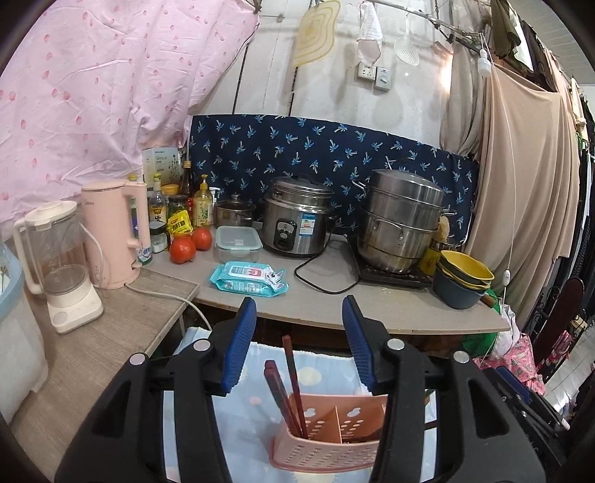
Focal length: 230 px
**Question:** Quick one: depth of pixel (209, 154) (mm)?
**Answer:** It's roughly 984 mm from the lens.

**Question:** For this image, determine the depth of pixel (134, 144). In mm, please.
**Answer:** The camera is 626 mm from pixel (134, 144).

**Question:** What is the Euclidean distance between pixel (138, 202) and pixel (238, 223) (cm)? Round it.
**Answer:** About 53 cm, straight-line.

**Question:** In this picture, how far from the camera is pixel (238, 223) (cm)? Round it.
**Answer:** The camera is 92 cm from pixel (238, 223).

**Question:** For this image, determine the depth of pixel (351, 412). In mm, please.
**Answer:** I'd estimate 224 mm.

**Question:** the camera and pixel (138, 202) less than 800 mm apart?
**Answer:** yes

